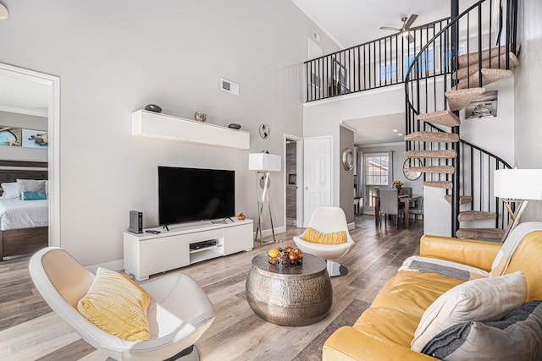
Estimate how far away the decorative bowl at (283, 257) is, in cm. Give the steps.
Endpoints: (268, 257), (303, 255)
Actual size ≈ 30.0 cm
Size in the image = √((303 - 268)² + (257 - 255)²) = 35 px
Focal length ≈ 270 px
Depth = focal length · actual size / size in the image = 270 · 30.0 / 35 = 231.4 cm
